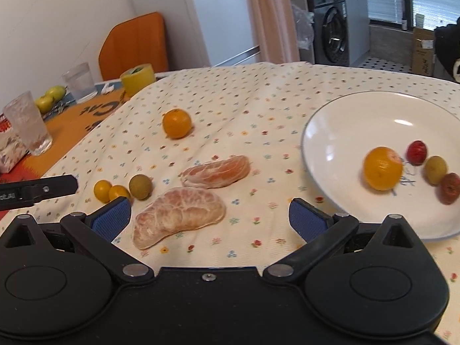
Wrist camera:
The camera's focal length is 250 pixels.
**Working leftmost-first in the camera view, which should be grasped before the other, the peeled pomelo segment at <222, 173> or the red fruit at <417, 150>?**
The peeled pomelo segment.

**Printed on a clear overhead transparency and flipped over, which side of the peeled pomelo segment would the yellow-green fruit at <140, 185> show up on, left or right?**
Right.

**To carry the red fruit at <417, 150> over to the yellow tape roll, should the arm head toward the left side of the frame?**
Yes.

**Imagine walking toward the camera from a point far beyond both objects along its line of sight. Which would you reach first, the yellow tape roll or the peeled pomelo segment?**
The yellow tape roll.

